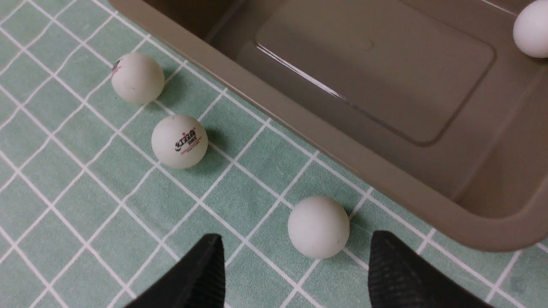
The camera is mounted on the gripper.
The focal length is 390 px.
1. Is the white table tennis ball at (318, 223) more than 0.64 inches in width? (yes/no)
yes
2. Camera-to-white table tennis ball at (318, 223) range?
about 9.3 inches
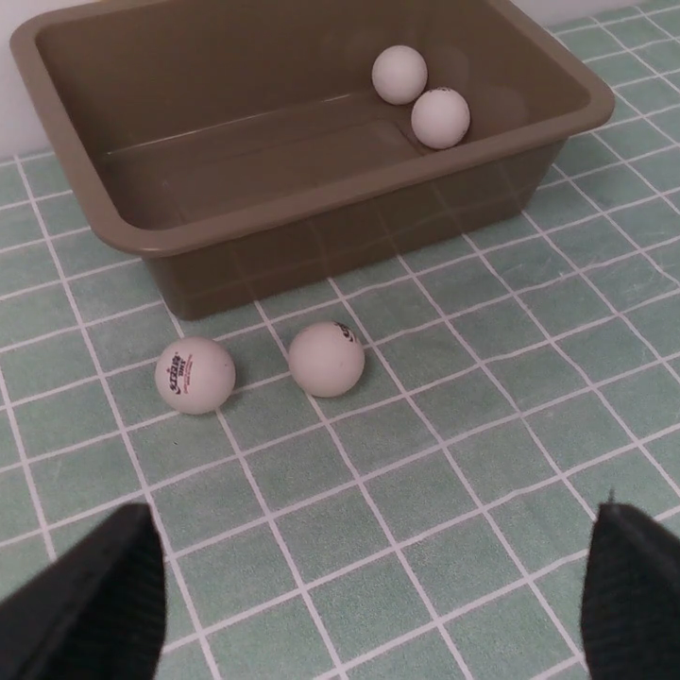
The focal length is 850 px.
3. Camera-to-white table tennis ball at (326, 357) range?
about 16.8 inches
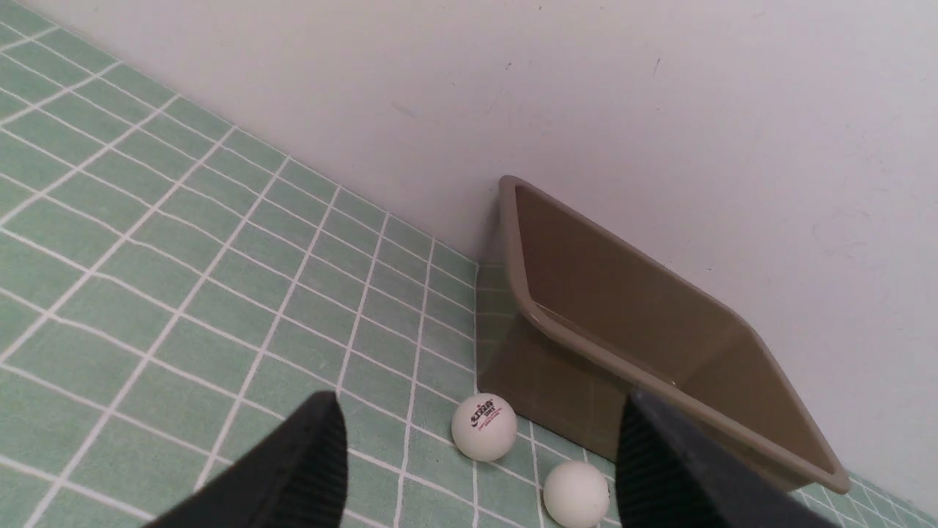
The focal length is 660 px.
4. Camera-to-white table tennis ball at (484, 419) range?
about 15.1 inches
